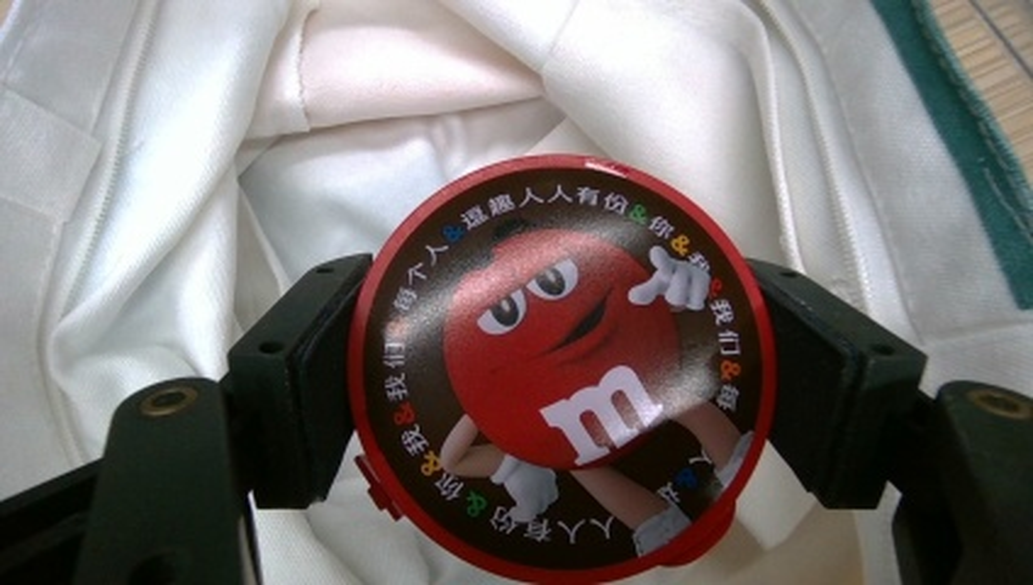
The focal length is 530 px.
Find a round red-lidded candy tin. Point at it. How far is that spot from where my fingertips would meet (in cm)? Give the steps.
Where the fingertips would meet: at (561, 327), depth: about 11.4 cm
Round red-lidded candy tin: at (561, 347), depth: about 6.9 cm
Forward = object depth - fingertip depth = 6.9 - 11.4 = -4.5 cm
Right of the fingertips: about -0.4 cm
Down from the fingertips: about 0.0 cm
Straight-line distance = sqrt(forward^2 + right^2 + down^2) = sqrt((-4.5)^2 + (-0.4)^2 + 0.0^2) = 4.5 cm
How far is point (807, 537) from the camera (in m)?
0.173
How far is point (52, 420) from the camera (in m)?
0.135
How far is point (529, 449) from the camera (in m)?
0.067
